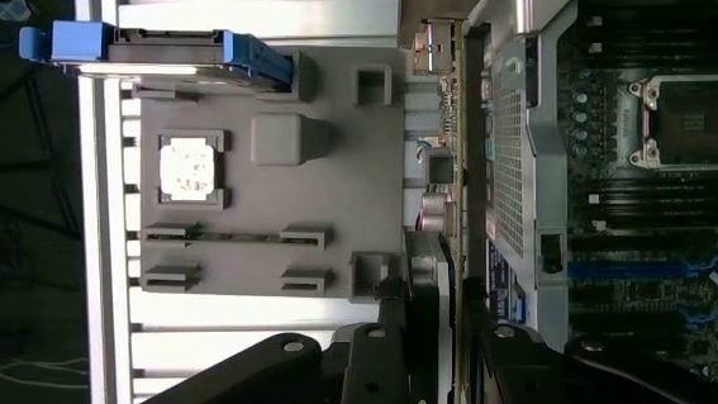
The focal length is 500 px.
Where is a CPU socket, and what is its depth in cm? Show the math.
Location: (693, 114)
Opposite edges: (690, 75), (690, 170)
Size in the image = 170 − 75 = 95 px
Physical size ≈ 7.5 cm
Distance from the camera = focal length × physical size / size in the image = 500 × 7.5 / 95 = 39.5 cm
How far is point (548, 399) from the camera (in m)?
0.08
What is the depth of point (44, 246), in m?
1.26
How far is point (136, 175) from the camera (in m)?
0.42
